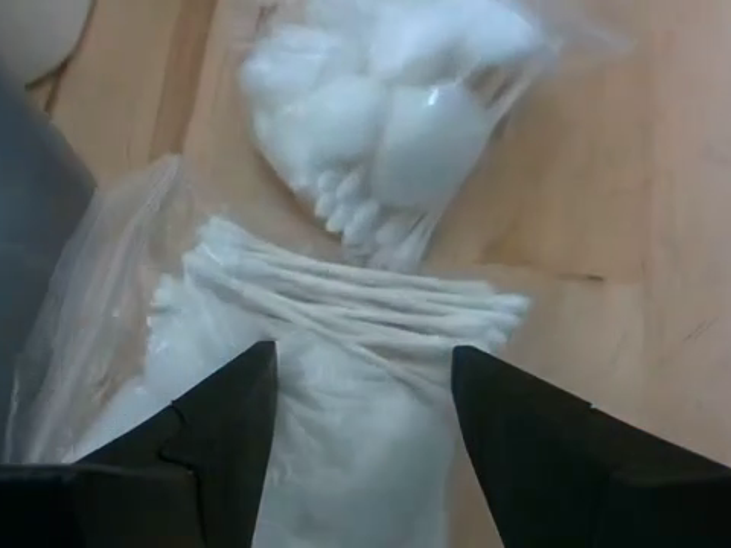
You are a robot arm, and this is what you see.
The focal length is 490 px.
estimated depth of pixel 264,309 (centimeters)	12
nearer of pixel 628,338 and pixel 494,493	pixel 494,493
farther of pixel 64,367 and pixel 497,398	pixel 64,367
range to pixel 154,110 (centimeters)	14
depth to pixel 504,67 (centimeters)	12
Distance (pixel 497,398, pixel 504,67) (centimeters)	8
